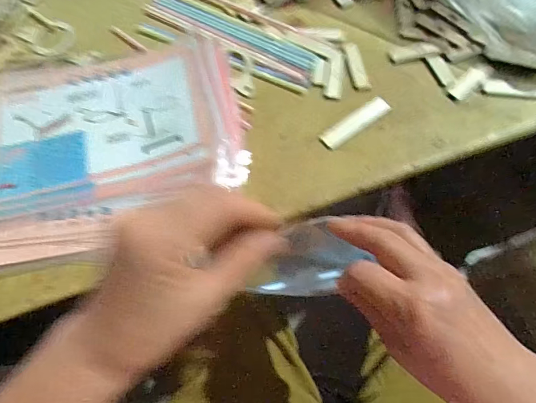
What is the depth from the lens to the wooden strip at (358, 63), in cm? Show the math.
Opposite edges: (347, 42), (363, 90)
True span across the line of sight: about 5.4 cm
Span in pixels = sqrt((363 - 347)^2 + (90 - 42)^2) = 51 px
Focal length: about 370 px
Depth = focal length * true span / span in pixels = 370 * 5.4 / 51 = 39.2 cm
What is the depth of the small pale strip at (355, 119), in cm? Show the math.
Opposite edges: (323, 144), (386, 101)
True span across the line of sight: about 7.6 cm
Span in pixels = sqrt((386 - 323)^2 + (144 - 101)^2) = 76 px
Depth = focal length * true span / span in pixels = 370 * 7.6 / 76 = 37.0 cm
